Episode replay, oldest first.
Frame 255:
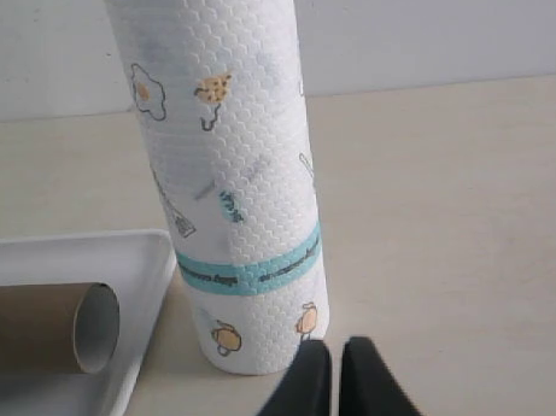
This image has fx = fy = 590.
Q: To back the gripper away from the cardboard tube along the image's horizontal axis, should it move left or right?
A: right
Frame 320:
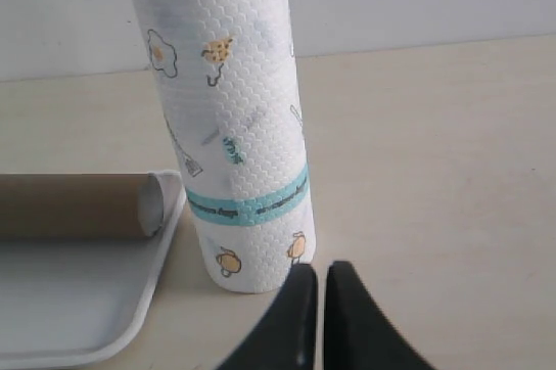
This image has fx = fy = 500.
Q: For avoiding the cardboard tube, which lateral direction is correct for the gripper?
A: right
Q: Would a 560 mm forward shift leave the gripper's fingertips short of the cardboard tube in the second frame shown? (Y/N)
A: N
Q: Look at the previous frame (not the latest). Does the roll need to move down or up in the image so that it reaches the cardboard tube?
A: down
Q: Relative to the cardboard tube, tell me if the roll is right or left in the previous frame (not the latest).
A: right
